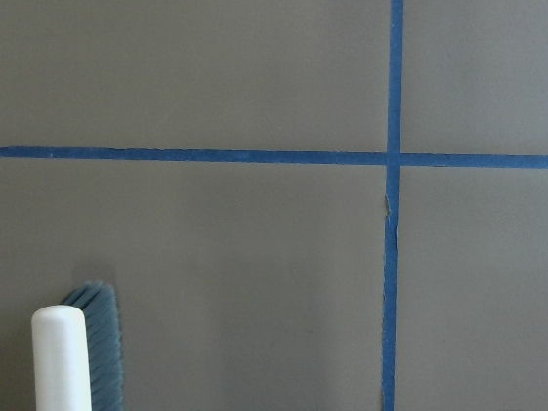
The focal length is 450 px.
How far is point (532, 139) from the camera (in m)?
0.347
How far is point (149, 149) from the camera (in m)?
0.377
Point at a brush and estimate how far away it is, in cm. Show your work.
Pixel: (76, 338)
Endpoints: (33, 349), (120, 345)
Size in the image = √((120 - 33)² + (349 - 345)²) = 87 px
Physical size ≈ 6.7 cm
Distance = focal length × physical size / size in the image = 450 × 6.7 / 87 = 34.7 cm
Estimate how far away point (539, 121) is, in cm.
34.7
